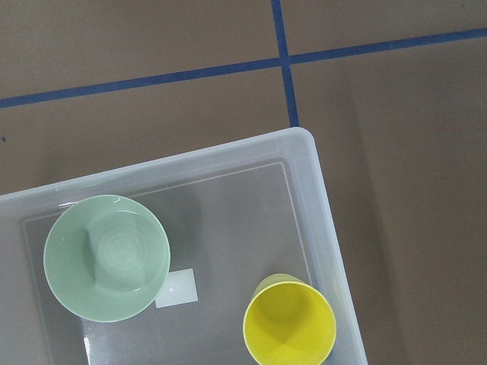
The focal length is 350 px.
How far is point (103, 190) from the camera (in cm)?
36.1
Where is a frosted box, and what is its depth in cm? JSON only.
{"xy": [320, 198], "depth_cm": 28.4}
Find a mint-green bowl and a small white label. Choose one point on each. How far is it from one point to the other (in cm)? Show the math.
Mint-green bowl: pixel (106, 257), depth ≈ 37.5 cm
Small white label: pixel (176, 289), depth ≈ 37.6 cm
Gap across the image ≈ 8.2 cm
Depth gap = 37.6 - 37.5 = 0.1 cm
Distance = √(gap across the image² + depth gap²) = √(8.2² + 0.1²) = 8.2 cm
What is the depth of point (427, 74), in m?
0.385
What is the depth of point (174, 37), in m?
0.389
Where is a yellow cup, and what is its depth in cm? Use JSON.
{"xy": [290, 328], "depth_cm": 34.9}
